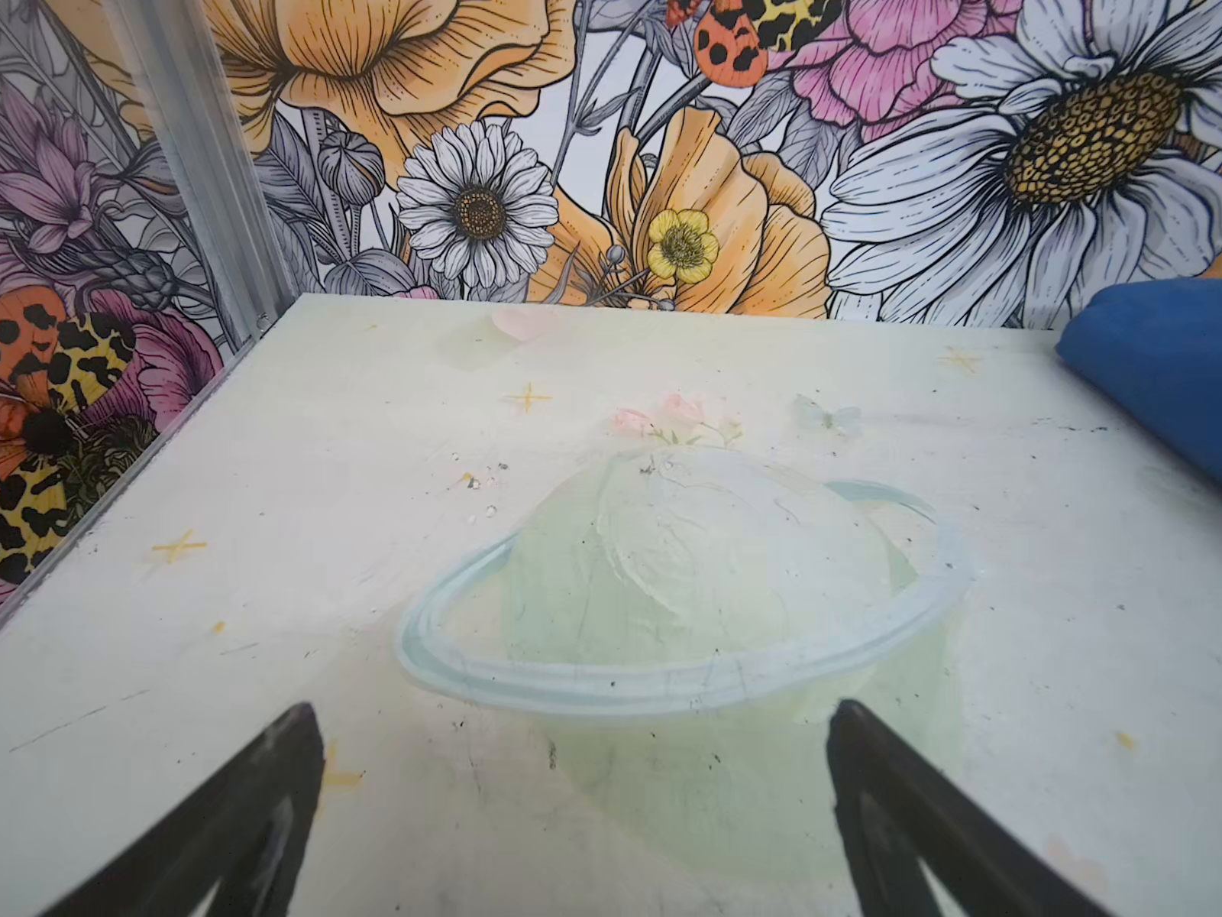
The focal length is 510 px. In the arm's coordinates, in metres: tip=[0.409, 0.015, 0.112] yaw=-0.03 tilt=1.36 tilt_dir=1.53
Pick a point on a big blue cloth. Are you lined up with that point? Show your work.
Big blue cloth: at (1184, 374)
Where the gripper would land, going straight down: (566, 896)
Gap right in the image ≈ 0.366 m
Gap up in the image ≈ 0.216 m
Image right, in the arm's axes = (cos(yaw), sin(yaw)) = (cos(-0.03), sin(-0.03)) = (1.000, -0.030)
Image up, in the arm's axes = (-sin(yaw), cos(yaw)) = (0.030, 1.000)
Move = gap right × image right + gap up × image up = 0.366 × (1.000, -0.030) + 0.216 × (0.030, 1.000) = (0.372, 0.205) m
Goal = tip + move = (0.409, 0.015) + (0.372, 0.205) = (0.781, 0.220) m
Length of the move = √(0.372² + 0.205²) = 0.425 m
Lined up (within 0.02 m)? 0.425 ≥ 0.02, so no
